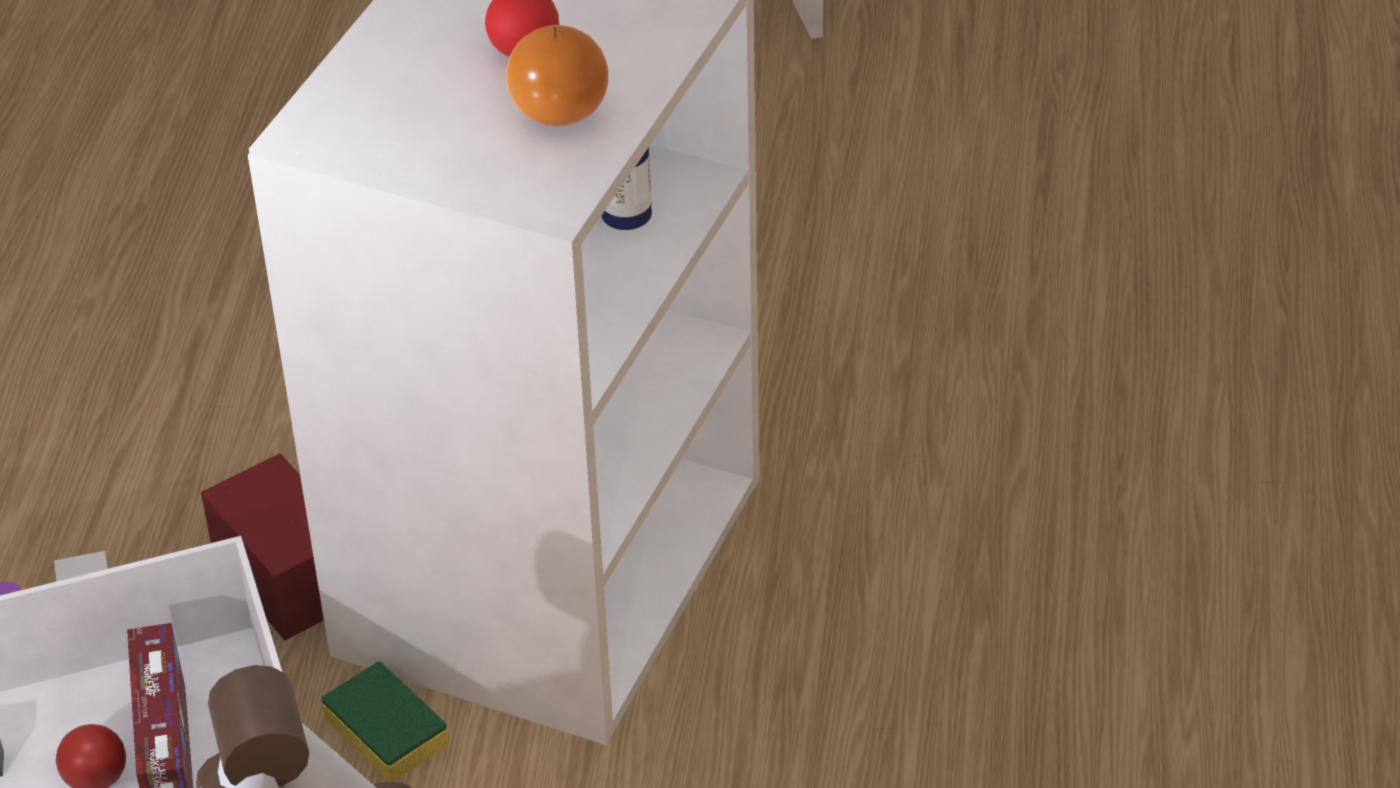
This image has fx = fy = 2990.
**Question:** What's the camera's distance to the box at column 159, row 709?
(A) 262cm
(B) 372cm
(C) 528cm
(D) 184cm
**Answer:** A

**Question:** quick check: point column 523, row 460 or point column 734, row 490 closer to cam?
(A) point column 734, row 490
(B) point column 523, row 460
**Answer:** B

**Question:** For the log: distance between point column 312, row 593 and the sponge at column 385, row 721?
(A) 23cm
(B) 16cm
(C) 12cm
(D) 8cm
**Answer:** B

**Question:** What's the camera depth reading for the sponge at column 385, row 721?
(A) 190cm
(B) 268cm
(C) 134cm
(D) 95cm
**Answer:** B

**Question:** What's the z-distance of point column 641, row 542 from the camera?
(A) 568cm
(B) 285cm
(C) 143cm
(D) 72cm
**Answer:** B

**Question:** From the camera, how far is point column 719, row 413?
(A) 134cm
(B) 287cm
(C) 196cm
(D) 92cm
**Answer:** B

